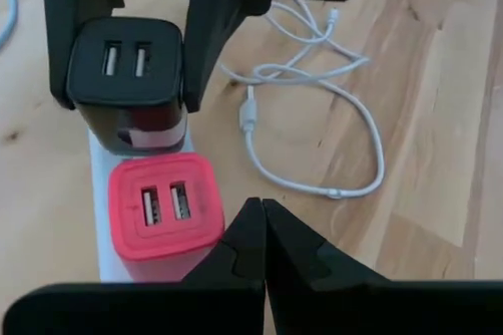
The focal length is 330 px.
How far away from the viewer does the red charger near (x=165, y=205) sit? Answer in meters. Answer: about 0.096 meters
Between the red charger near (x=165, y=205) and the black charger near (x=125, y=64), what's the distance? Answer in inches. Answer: about 1.7 inches
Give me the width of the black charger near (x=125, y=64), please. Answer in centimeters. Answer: about 3.1 centimeters
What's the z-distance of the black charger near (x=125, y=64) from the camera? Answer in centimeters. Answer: about 9.3 centimeters
